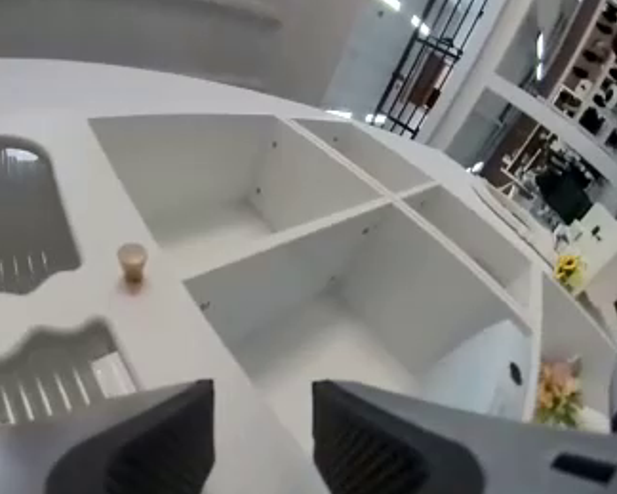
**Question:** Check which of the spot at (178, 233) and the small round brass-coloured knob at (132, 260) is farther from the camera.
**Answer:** spot at (178, 233)

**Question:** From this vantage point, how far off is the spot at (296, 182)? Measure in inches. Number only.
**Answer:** 24.0

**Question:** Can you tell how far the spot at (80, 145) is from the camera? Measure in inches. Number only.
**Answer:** 10.0

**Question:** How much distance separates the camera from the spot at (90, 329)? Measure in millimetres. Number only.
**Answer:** 143

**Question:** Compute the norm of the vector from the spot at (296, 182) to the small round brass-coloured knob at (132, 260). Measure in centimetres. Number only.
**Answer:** 47.4

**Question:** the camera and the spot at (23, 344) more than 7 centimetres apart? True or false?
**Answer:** True

